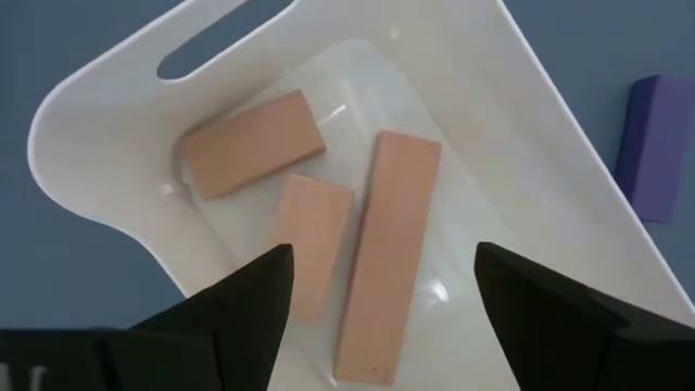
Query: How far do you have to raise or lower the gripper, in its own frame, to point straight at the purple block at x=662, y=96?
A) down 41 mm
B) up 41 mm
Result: B)
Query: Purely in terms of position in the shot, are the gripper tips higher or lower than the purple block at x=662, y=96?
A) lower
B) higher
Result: A)
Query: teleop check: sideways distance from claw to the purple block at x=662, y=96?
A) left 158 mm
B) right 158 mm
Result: B)
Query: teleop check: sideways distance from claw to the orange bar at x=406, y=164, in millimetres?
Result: Right 17 mm.
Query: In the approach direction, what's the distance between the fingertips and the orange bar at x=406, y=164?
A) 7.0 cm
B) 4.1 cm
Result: A)
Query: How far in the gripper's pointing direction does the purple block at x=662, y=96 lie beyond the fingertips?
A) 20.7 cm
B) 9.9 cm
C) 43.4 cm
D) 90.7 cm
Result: B)
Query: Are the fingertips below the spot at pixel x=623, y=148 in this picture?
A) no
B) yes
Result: B)
